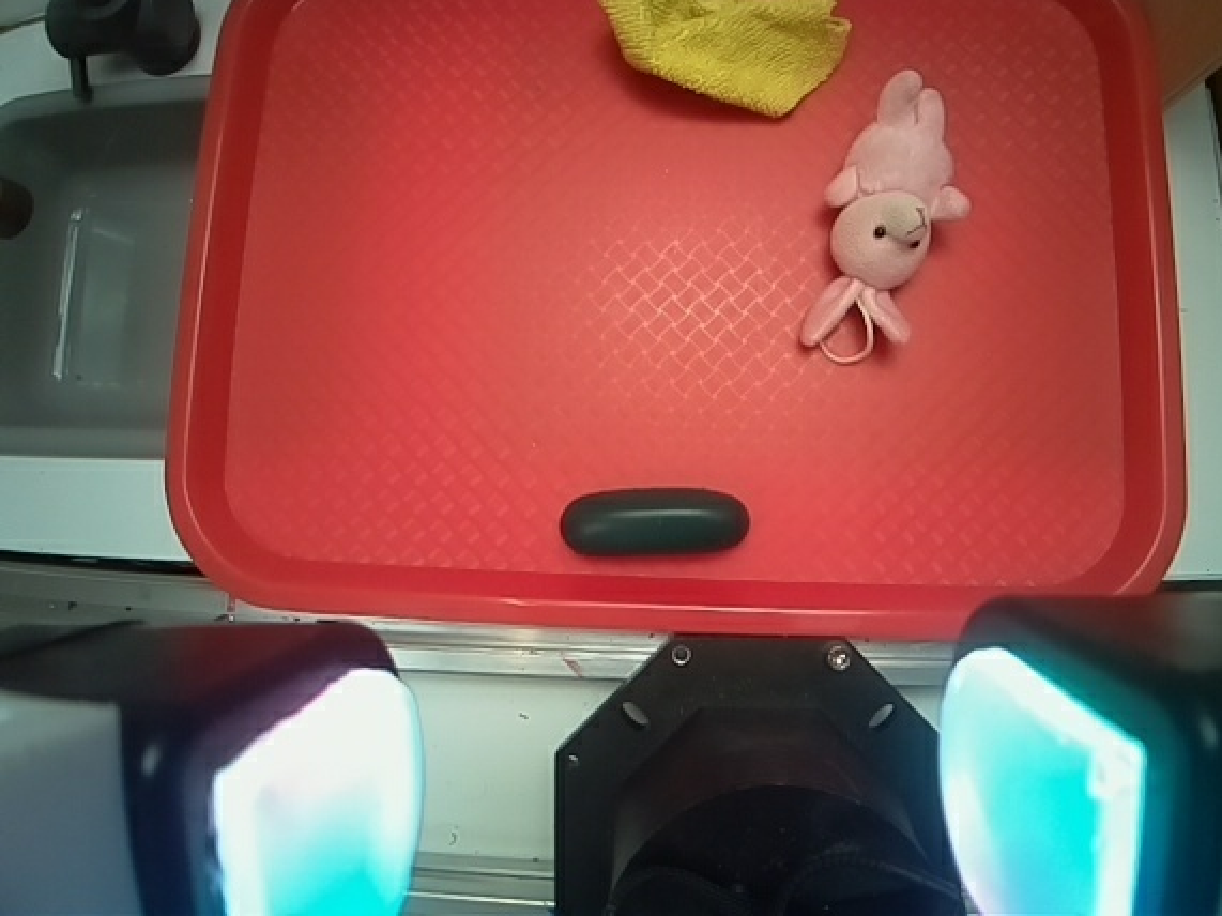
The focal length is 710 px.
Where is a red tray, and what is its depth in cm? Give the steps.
Pixel: (431, 317)
Edge pixels: (187, 260), (1171, 287)
Span in pixels = sqrt((1171 - 187)**2 + (287 - 260)**2) = 984 px
Actual span ~ 42.2 cm
Distance from the camera = focal length * actual span / span in pixels = 710 * 42.2 / 984 = 30.4 cm
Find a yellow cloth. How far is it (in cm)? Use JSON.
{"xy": [718, 28], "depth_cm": 29.4}
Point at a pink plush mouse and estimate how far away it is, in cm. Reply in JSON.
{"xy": [882, 210], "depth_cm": 28.4}
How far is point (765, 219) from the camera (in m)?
0.31
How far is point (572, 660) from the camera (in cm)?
30.1
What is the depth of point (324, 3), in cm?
32.4
